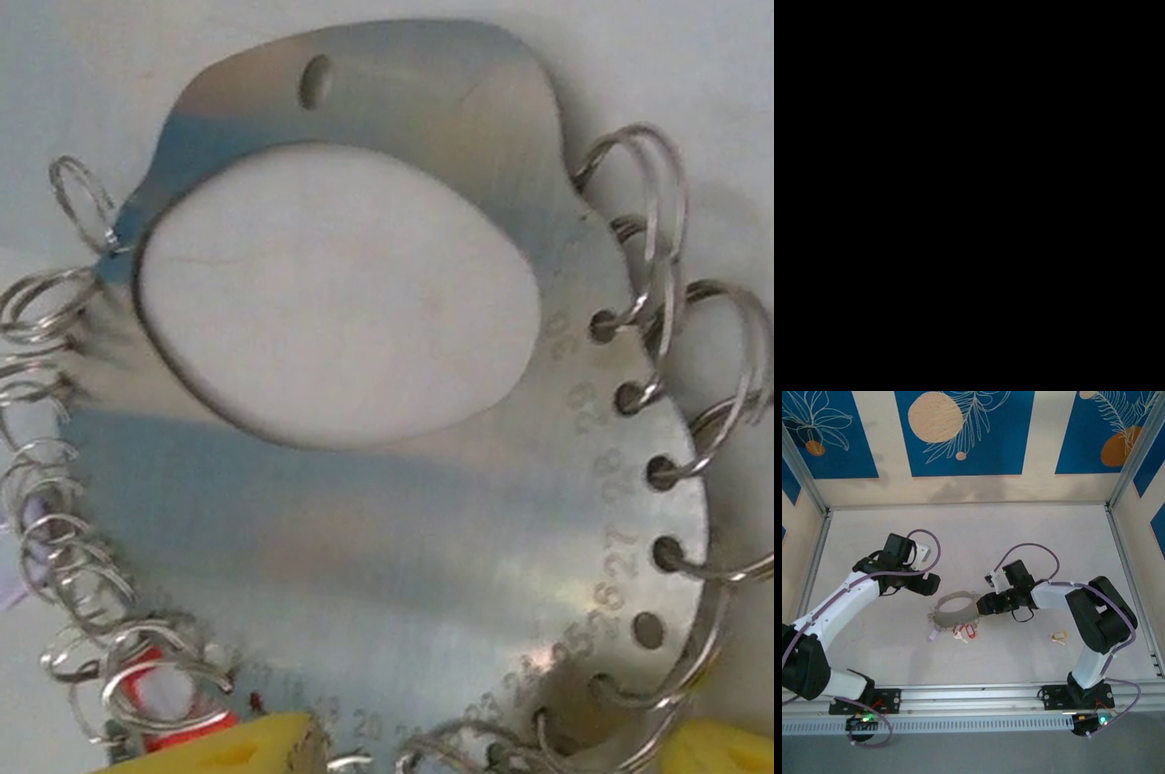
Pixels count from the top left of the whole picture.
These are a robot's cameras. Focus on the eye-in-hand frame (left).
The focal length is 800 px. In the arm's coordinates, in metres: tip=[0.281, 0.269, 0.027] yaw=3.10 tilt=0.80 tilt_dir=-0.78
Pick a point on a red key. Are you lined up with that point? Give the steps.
Red key: at (152, 692)
Spot straight below the gripper: (533, 735)
Offset right in the image ~ -0.100 m
Offset up in the image ~ -0.010 m (measured parallel to the ground, though from here the point appears above the landing spot)
Image right, in the arm's axes = (cos(yaw), sin(yaw)) = (cos(3.10), sin(3.10)) = (-0.999, 0.042)
Image up, in the arm's axes = (-sin(yaw), cos(yaw)) = (-0.042, -0.999)
Move = offset right * image right + offset up * image up = -0.100 * (-0.999, 0.042) + (-0.010) * (-0.042, -0.999) = (0.100, 0.006) m
Goal = tip + move = (0.281, 0.269) + (0.100, 0.006) = (0.381, 0.275) m
Distance to move = sqrt(0.100**2 + 0.006**2) = 0.100 m
Lined up (within 0.02 m)? 0.100 >= 0.02, so no
